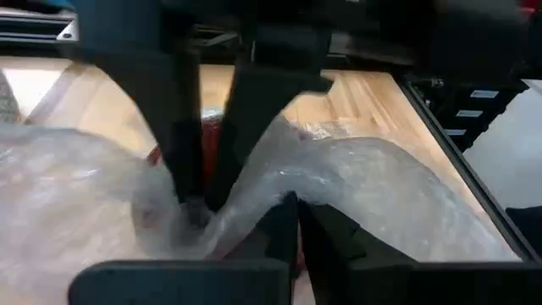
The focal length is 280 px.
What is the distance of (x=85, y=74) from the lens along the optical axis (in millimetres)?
320

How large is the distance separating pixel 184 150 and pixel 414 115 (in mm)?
316

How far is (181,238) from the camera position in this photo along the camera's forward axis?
0.121 m

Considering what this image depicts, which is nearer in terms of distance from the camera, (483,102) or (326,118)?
(326,118)

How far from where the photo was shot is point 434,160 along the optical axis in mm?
289

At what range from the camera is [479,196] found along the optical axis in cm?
26.1

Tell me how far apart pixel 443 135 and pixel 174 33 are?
32.5 centimetres

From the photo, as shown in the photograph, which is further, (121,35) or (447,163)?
(447,163)

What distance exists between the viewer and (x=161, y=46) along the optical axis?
0.084 meters

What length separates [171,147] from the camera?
10.6cm

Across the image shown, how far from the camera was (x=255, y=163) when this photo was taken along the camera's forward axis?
12.2 centimetres

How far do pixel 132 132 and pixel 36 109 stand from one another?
104 millimetres

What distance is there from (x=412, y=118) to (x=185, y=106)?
31.3 cm

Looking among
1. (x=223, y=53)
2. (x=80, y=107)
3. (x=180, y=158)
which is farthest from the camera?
(x=223, y=53)

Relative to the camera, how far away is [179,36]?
87 mm

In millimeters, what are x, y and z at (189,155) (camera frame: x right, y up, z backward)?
(-33, 0, -108)

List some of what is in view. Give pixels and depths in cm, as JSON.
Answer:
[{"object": "bubble wrap", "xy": [275, 188], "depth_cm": 11.3}]

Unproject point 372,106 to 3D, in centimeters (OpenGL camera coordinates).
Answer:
(12.3, 6.0, -34.1)
